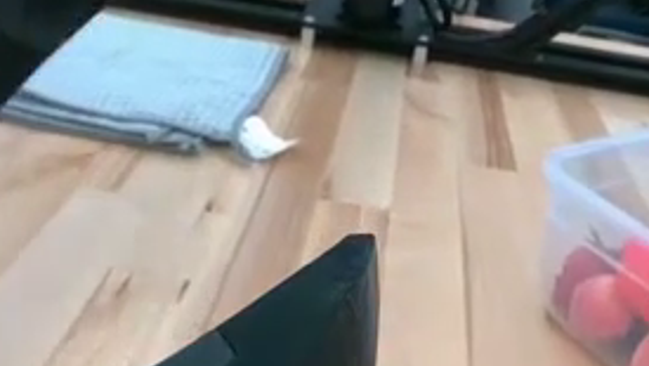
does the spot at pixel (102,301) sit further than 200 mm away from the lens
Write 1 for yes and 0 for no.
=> 1
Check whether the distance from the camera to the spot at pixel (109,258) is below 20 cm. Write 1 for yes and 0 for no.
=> 0
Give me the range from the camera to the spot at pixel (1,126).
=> Approx. 50.9 cm.
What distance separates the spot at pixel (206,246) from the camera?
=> Approx. 41.8 cm.
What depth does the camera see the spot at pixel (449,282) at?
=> Approx. 41.1 cm.
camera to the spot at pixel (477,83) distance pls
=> Approx. 68.9 cm.
